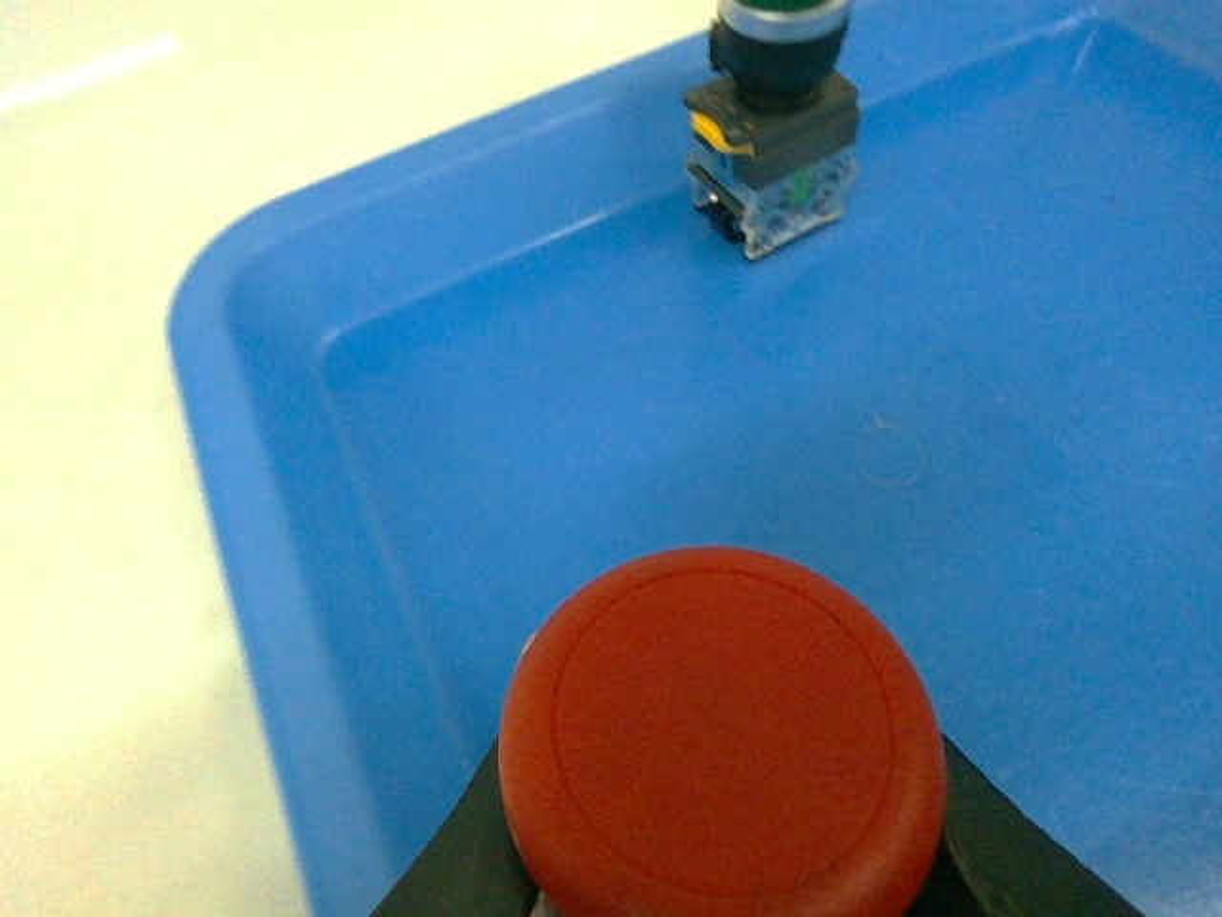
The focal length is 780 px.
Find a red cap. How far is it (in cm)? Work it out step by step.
Location: (724, 734)
Opposite edges: (501, 731), (940, 731)
Size in the image = 940 - 501 = 439 px
Real size ≈ 4.0 cm
Distance = focal length · real size / size in the image = 780 · 4.0 / 439 = 7.1 cm
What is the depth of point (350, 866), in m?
0.117
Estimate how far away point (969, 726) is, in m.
0.148
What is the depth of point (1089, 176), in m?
0.222
